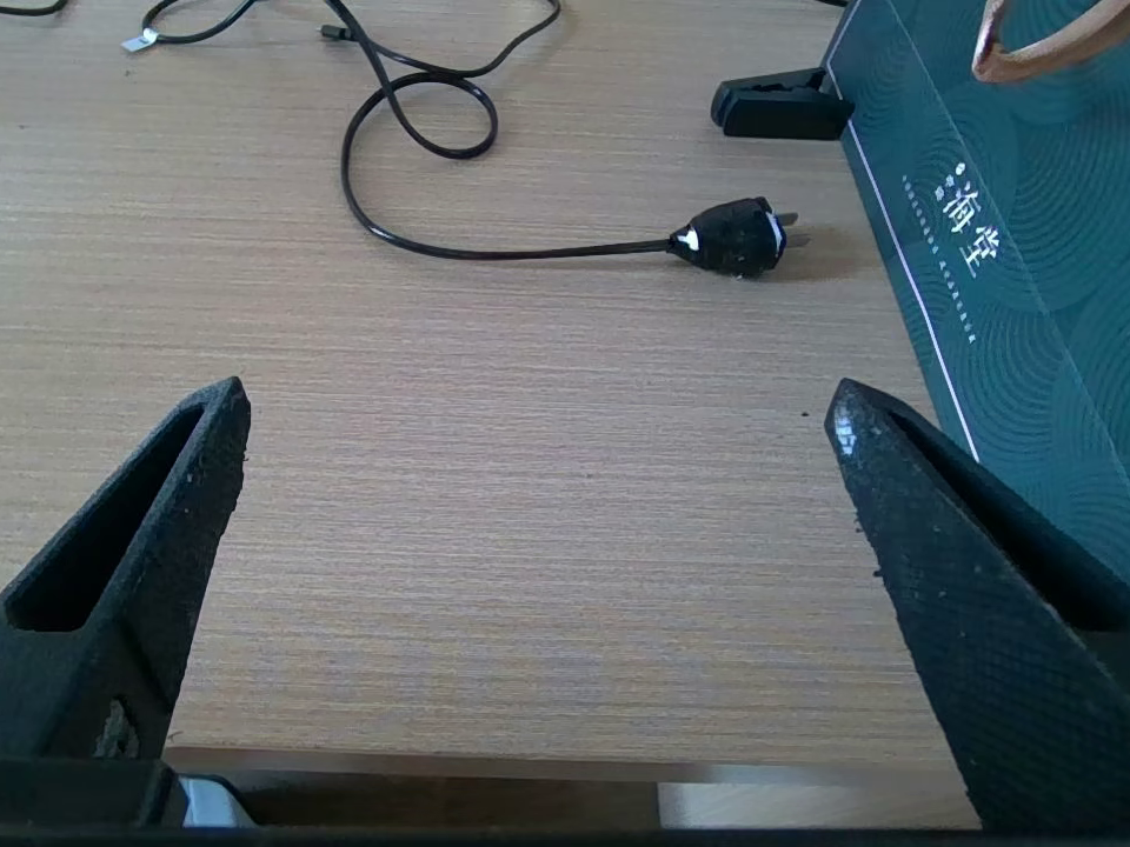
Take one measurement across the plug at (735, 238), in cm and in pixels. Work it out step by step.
Physical span ~ 3.6 cm
Endpoints: (720, 205), (752, 277)
Span in the image = sqrt((752 - 720)**2 + (277 - 205)**2) = 79 px
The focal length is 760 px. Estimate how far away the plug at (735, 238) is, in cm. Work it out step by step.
Distance from the camera = focal length * physical span / span in the image = 760 * 3.6 / 79 = 34.6 cm
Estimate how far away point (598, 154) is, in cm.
39.3
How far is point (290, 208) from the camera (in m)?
0.36
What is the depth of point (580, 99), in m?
0.41
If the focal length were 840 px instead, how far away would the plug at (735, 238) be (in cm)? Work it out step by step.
Distance from the camera = focal length * physical span / span in the image = 840 * 3.6 / 79 = 38.3 cm
